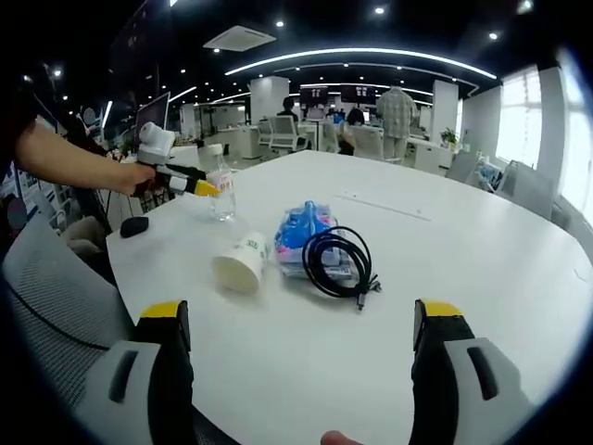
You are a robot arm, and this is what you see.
Would you say point [341, 330] sits under 0.1m away from the camera? Return JSON.
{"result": false}
Find the distance between point [247, 63] and the camera. Report lengths in metres. No need to be exact. Return JSON.
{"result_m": 4.0}
What's the distance from my viewpoint to point [243, 97]? Report lengths in metres. No need to be exact. Return JSON.
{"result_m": 5.1}
Which is closer: point [337, 81], point [328, 208]? Return JSON.
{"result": "point [328, 208]"}
Answer this for the image: point [246, 131] closer to the camera than point [246, 260]? Return JSON.
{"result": false}
Can you measure point [243, 97] to point [246, 131]? Report lengths in metres. No need to be exact. Return JSON.
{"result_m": 2.3}
Next, the distance between point [247, 63] and point [328, 208]. Report lengths in metres. No need to be exact. Return JSON.
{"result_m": 5.7}
